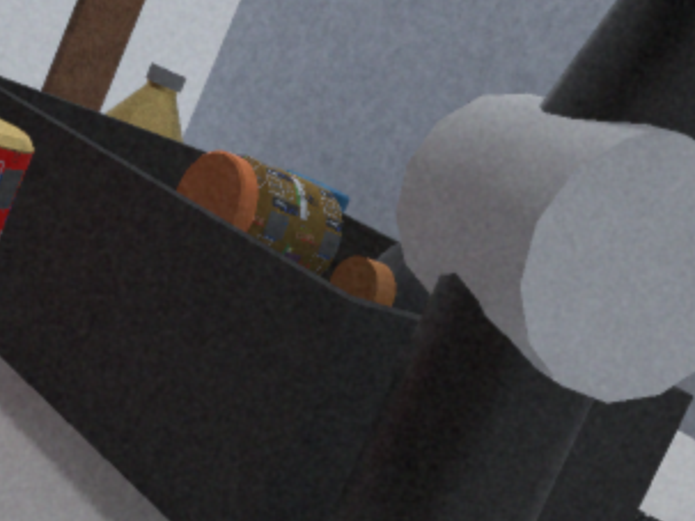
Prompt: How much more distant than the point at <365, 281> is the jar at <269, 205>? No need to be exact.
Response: 18 cm.

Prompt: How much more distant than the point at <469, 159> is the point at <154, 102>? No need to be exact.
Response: 50 cm.

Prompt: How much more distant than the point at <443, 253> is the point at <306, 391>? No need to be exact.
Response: 6 cm.

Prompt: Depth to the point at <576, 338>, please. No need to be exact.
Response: Close to 34 cm.

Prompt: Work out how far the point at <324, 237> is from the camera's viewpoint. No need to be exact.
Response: Depth: 74 cm.

